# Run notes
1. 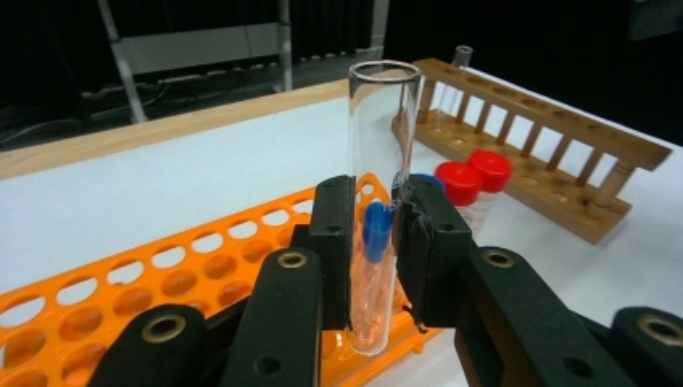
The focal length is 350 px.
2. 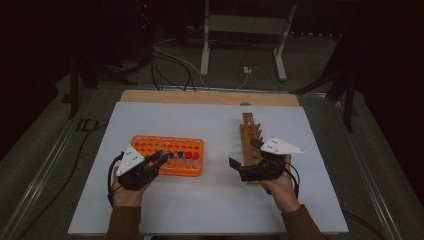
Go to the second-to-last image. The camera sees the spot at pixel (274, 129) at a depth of 42.1 centimeters.
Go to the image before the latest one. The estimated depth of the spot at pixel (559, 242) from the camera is 30.0 centimeters.
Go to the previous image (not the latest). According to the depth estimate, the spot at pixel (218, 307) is 17.6 centimeters from the camera.
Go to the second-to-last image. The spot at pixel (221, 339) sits 6.5 centimeters from the camera.
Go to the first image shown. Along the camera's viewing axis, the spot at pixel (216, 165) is 35.6 centimeters out.
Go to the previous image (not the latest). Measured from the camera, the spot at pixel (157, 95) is 182.5 centimeters away.
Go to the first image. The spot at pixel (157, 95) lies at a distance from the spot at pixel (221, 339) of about 207.1 centimeters.
